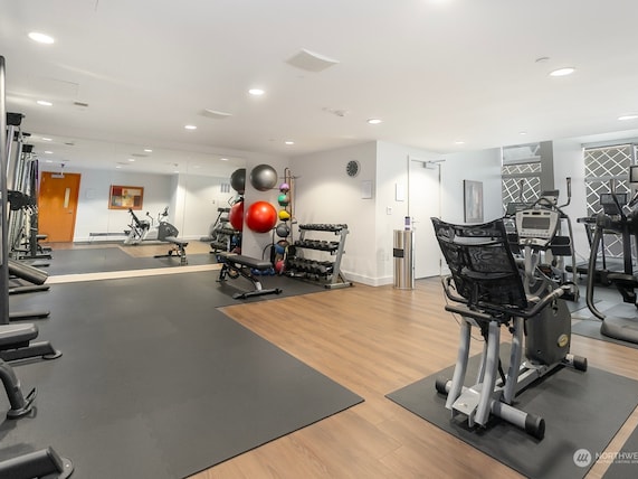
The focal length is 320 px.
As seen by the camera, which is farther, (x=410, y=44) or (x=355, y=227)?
(x=355, y=227)

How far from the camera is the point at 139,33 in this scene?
7.37ft

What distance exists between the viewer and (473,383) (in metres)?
2.33

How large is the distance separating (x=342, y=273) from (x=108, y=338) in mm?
3887

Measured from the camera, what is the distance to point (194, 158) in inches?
259

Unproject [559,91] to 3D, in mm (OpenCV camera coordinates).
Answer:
(2385, -1476, 3317)

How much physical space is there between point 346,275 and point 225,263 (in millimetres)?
2225

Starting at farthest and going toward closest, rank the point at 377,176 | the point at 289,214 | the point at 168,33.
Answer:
the point at 289,214
the point at 377,176
the point at 168,33

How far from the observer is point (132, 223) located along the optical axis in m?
7.50

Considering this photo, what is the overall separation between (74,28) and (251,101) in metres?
1.73

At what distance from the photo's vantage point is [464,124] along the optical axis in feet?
14.8

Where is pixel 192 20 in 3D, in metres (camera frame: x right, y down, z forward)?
(-0.85, -1.46, 2.10)

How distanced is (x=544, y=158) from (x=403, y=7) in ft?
22.0

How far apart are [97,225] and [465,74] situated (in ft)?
27.0

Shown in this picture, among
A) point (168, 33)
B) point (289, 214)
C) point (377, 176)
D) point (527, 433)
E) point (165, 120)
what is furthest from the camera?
point (289, 214)

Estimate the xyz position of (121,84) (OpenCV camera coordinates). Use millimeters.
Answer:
(-2005, -1565, 3145)

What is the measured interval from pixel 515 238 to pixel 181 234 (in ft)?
21.4

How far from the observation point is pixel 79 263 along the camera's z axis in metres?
6.23

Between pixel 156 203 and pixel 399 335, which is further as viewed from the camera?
pixel 156 203

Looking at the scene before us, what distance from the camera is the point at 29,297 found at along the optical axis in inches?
161

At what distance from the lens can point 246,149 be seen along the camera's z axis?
6.46 metres

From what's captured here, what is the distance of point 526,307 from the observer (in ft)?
5.96
